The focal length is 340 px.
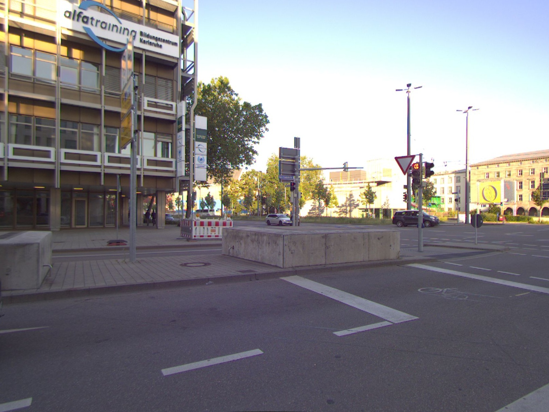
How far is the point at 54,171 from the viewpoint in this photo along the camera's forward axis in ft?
67.3

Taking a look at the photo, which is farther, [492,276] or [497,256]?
[497,256]

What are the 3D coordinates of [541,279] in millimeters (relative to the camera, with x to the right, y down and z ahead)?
(5684, 1512, 7247)

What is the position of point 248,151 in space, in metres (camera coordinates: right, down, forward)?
(-2.69, -5.33, 34.55)

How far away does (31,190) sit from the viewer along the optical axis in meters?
26.3

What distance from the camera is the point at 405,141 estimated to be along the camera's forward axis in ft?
121

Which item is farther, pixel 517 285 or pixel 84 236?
pixel 84 236

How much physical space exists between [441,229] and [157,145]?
23.3 metres

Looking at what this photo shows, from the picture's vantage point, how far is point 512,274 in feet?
25.6

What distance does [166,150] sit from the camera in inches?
1128

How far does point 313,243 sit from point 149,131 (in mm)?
21194

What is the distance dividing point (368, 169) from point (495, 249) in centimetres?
6951

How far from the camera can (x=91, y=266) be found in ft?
24.5

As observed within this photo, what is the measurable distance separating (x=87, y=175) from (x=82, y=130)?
5.10 metres

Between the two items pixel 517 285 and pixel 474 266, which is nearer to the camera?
pixel 517 285

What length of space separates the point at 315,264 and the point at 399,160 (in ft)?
24.1

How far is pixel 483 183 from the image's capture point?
7326 cm

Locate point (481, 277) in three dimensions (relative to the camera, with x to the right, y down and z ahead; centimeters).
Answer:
(442, 148, 726)

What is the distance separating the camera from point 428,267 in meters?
8.33

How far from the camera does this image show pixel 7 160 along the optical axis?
19242 millimetres

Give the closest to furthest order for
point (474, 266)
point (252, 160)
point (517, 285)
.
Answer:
1. point (517, 285)
2. point (474, 266)
3. point (252, 160)

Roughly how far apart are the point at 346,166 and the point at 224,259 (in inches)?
977

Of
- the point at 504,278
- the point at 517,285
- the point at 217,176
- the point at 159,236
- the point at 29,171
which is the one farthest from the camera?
the point at 217,176
